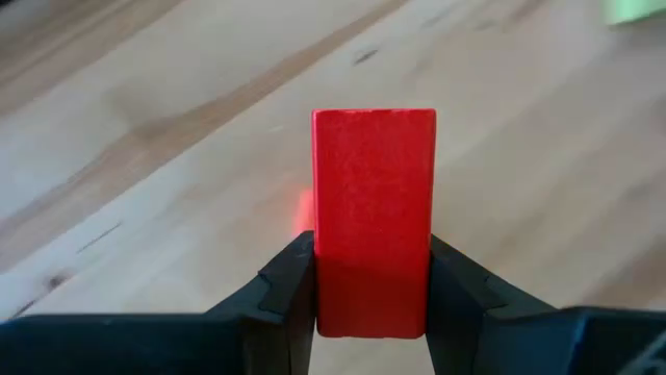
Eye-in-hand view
Prompt: I want to know how far the block seen at (374, 225) is from the camera. Report lengths in m.
Response: 0.082

Prompt: What's the camera's distance to point (568, 196), in m?
Response: 0.215

Prompt: How far apart are point (326, 63) and the block seen at (374, 225) in real space, point to point, in m?
Response: 0.124

Prompt: Need depth of point (114, 156) from the camera. Report lengths in m.
Response: 0.167

Prompt: I want to know how far point (92, 193) is from the camera. Report lengths in m.
Response: 0.168

Prompt: How far away from the viewer does point (231, 139) sit, in m?
Response: 0.176

